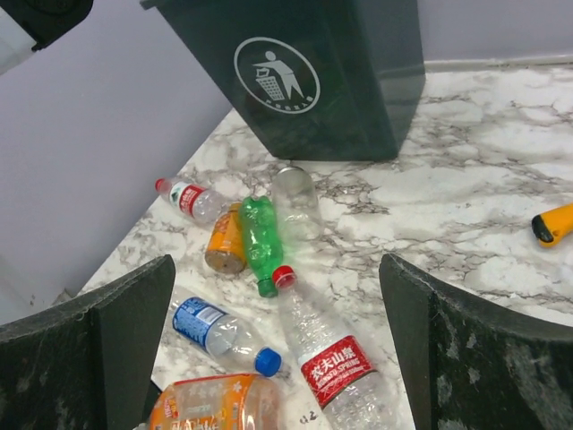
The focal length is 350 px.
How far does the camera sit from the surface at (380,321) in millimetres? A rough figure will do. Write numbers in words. four hundred twenty-four millimetres
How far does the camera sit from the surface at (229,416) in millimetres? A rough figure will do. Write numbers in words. three hundred fifty-eight millimetres
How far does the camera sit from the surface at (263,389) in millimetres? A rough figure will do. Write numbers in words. three hundred eighty-seven millimetres
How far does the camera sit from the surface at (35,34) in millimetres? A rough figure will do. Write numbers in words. two hundred forty-nine millimetres
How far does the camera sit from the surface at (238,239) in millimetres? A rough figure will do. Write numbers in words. five hundred fifty-four millimetres
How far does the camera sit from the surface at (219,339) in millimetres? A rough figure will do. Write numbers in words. four hundred forty-four millimetres
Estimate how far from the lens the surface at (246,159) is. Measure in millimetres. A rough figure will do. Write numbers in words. seven hundred fifty-seven millimetres
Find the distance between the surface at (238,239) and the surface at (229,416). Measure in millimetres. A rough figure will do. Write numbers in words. two hundred sixty millimetres
